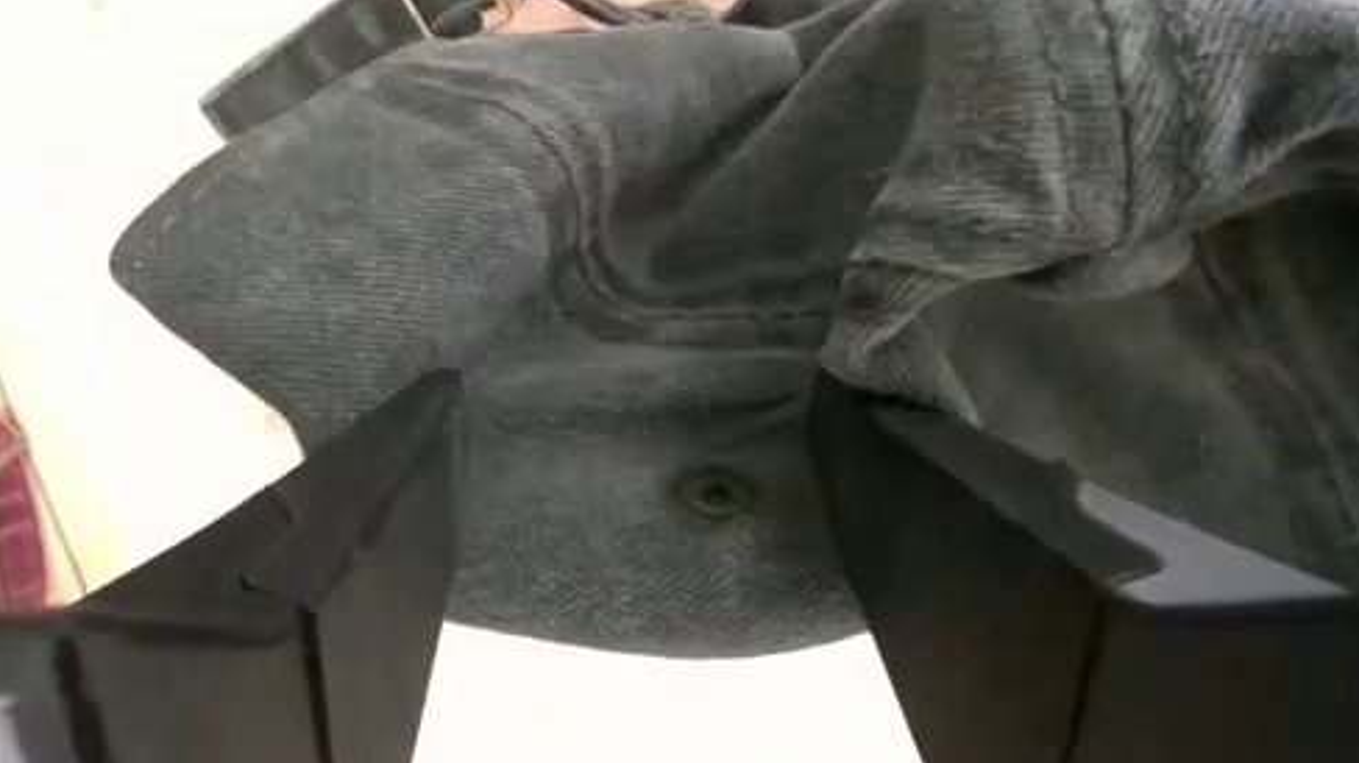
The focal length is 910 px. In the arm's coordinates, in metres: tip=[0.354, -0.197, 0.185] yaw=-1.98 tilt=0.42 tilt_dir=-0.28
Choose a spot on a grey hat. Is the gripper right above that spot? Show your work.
Grey hat: at (800, 296)
Going straight down, the gripper lands at: (657, 407)
Gap right in the image ≈ 0.019 m
Gap up in the image ≈ 0.015 m
Image right, in the arm's axes = (cos(yaw), sin(yaw)) = (cos(-1.98), sin(-1.98)) = (-0.398, -0.917)
Image up, in the arm's axes = (-sin(yaw), cos(yaw)) = (0.917, -0.398)
Move = gap right * image right + gap up * image up = 0.019 * (-0.398, -0.917) + 0.015 * (0.917, -0.398) = (0.006, -0.023) m
New position = tip + move = (0.354, -0.197) + (0.006, -0.023) = (0.360, -0.220) m
Distance to move = sqrt(0.006^2 + (-0.023)^2) = 0.024 m
Lined up (within 0.02 m)? 0.024 >= 0.02, so no
